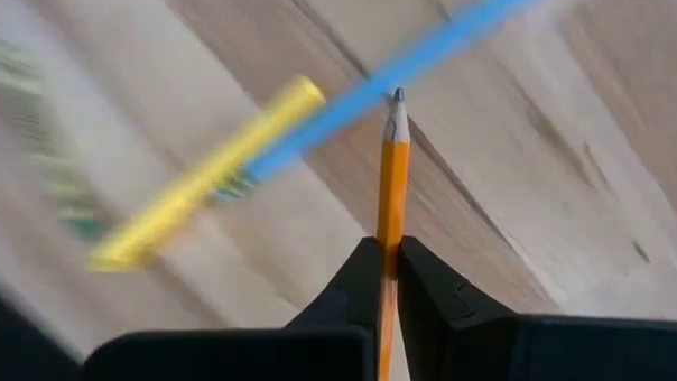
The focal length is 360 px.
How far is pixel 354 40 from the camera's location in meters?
0.132

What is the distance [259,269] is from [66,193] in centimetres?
10.0

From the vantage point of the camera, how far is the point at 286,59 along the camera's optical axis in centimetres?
13.8

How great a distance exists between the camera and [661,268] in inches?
5.39

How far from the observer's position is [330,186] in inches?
5.96

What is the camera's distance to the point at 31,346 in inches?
8.47

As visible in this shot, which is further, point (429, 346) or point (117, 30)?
point (117, 30)

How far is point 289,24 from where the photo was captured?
0.134m

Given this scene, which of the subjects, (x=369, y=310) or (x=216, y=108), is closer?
(x=369, y=310)

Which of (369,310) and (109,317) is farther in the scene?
(109,317)

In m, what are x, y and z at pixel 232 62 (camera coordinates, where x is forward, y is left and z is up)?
(0.142, 0.041, 0.050)

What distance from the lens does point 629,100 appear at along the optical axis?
12.1 cm

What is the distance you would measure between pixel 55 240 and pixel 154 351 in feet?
0.647

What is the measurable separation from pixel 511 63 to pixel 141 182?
0.161m

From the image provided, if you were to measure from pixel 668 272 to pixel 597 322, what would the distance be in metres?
0.148

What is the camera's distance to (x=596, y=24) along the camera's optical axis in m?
0.116

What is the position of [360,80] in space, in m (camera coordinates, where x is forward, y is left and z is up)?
(0.136, -0.008, 0.041)

